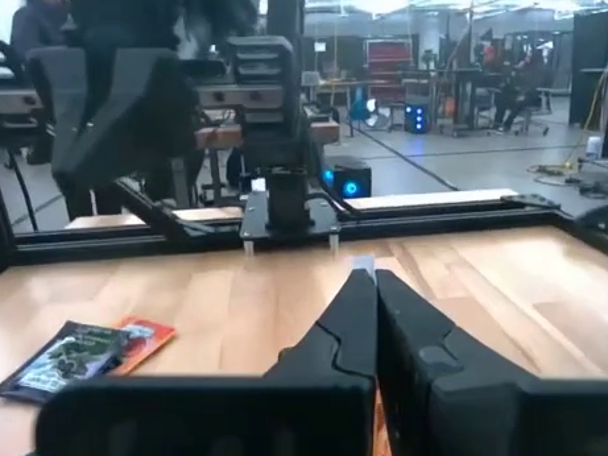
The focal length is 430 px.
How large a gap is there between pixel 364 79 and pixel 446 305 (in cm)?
438.7

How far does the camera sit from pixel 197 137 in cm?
24.2

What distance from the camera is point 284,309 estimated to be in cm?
40.7

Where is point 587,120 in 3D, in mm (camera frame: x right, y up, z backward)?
(2742, 1038, -3959)

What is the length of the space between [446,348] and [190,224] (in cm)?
52.2

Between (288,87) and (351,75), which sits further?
(351,75)

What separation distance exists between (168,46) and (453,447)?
0.24 m

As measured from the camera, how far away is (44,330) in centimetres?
39.8

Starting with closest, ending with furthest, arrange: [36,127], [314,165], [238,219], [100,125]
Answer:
[100,125], [36,127], [314,165], [238,219]

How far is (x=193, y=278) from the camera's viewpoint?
1.574 ft

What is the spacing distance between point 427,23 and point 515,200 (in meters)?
4.33

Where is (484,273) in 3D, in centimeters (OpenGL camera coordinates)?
(19.5, -4.9, -45.2)

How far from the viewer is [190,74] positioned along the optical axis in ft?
0.77

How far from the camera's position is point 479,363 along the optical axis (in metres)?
0.06

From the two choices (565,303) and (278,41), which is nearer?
(278,41)

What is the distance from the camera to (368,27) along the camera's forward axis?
4.28 metres

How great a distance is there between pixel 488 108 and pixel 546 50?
808 mm

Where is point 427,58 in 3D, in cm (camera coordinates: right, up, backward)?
(130.3, 177.6, -440.8)

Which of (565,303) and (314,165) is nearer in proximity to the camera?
(565,303)

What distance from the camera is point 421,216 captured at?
0.59 metres

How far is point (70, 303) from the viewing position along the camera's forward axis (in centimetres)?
44.1

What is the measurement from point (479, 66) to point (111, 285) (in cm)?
482.2

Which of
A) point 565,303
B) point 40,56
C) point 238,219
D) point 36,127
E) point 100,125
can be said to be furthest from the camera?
point 238,219
